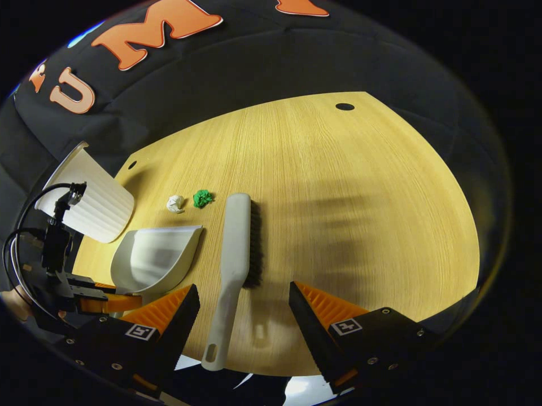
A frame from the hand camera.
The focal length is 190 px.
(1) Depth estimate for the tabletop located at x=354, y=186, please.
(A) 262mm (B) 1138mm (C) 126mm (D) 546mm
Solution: (A)
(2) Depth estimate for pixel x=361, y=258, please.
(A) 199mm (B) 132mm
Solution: (A)
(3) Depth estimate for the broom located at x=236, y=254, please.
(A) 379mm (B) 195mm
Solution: (B)
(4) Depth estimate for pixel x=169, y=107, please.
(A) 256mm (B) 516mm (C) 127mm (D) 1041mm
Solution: (B)
